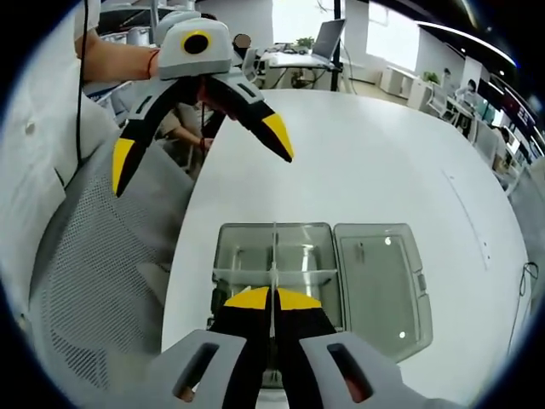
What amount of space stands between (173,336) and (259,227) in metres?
0.169

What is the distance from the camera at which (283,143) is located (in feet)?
0.511

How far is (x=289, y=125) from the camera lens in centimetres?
39.4

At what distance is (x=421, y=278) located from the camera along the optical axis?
0.481ft

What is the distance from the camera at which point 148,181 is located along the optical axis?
0.214 metres

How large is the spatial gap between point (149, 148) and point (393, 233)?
35.7 centimetres

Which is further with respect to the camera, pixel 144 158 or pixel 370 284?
pixel 144 158

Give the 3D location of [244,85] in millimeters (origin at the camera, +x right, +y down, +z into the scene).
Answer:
(-30, -130, 158)

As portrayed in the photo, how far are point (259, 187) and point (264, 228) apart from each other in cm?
10.7

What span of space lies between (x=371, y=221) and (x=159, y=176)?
0.320 m

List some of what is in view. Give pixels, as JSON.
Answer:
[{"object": "clear divider", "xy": [275, 256]}]

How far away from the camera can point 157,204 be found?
0.226m

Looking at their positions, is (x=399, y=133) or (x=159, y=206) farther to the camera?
(x=399, y=133)

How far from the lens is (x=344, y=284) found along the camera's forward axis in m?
0.152

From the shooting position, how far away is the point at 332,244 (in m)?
0.173

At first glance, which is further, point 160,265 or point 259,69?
point 259,69

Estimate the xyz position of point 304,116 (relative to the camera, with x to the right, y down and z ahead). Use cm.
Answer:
(8.3, -24.3, 42.5)

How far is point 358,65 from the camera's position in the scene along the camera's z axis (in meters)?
1.421
